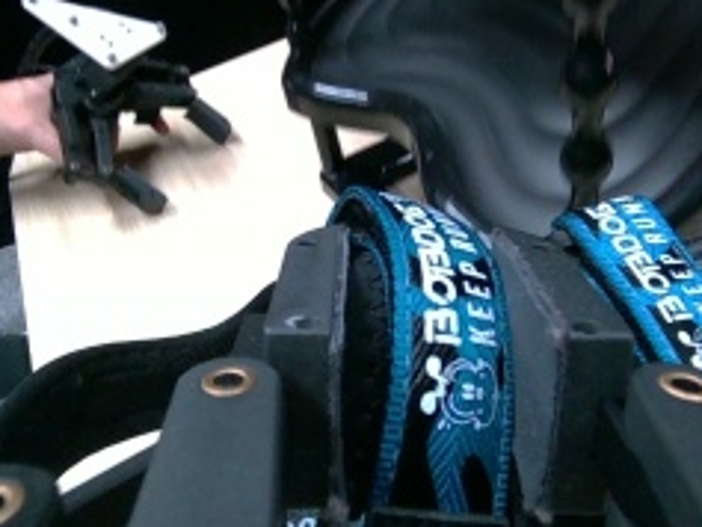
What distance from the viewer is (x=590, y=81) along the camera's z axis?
0.569ft

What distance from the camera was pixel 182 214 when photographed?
49.0 cm

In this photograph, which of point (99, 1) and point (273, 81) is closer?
point (273, 81)

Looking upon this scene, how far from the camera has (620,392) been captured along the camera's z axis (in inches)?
2.90

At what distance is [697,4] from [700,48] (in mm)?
23

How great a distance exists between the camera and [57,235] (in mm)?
503

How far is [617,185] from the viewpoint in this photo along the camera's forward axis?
240 mm

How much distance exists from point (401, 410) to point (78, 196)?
516 millimetres

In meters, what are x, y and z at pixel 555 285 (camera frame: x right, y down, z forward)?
(0.027, 0.003, 0.084)

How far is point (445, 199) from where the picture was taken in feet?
0.87

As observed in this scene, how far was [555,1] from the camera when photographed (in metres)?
0.32

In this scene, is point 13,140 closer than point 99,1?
Yes

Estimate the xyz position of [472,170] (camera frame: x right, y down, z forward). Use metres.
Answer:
(0.054, -0.041, 0.282)

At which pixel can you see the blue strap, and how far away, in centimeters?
[448,321], 9.0 centimeters

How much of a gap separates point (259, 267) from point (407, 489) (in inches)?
13.78

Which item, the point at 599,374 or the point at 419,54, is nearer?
the point at 599,374

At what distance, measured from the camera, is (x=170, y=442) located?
0.06m

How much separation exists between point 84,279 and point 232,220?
0.367 feet
